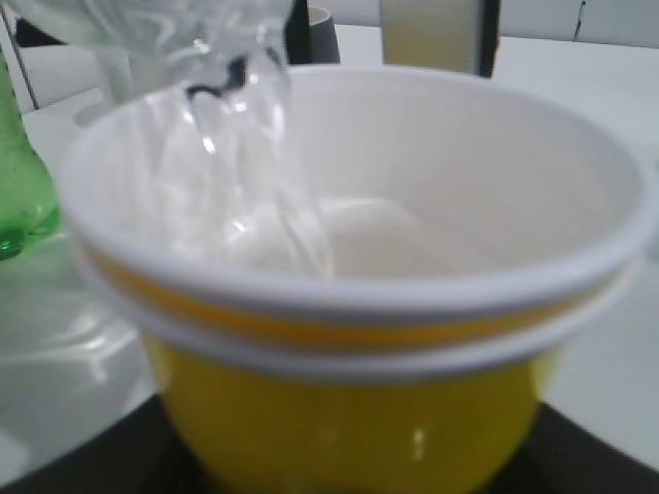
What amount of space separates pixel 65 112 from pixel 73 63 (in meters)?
0.068

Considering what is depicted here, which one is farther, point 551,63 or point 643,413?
point 551,63

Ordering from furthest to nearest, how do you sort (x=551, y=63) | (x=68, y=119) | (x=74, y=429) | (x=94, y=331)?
1. (x=551, y=63)
2. (x=68, y=119)
3. (x=94, y=331)
4. (x=74, y=429)

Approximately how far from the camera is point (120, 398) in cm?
18.0

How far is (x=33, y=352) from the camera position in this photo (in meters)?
0.200

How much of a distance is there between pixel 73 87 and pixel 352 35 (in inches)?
13.07

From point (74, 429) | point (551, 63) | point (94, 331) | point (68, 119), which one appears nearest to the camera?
point (74, 429)

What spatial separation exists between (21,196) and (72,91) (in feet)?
0.836

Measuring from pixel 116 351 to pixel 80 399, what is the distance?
23 mm

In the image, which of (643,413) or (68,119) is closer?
(643,413)

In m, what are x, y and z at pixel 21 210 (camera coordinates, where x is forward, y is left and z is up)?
(0.256, 0.154, 0.010)

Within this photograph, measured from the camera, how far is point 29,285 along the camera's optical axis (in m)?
0.236

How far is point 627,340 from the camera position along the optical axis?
197 millimetres

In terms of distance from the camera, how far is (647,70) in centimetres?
46.9

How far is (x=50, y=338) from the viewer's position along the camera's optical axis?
206mm

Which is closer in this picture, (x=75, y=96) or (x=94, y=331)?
(x=94, y=331)

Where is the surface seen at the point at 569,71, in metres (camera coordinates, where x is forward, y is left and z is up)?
(0.474, -0.223, 0.147)

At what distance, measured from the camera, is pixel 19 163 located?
0.250 meters

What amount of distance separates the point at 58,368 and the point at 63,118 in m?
0.290

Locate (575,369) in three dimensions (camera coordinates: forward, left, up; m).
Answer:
(0.185, -0.089, -0.051)

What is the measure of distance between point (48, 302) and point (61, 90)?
30.7 centimetres

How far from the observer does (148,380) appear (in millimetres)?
186

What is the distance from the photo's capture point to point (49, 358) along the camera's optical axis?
7.76 inches
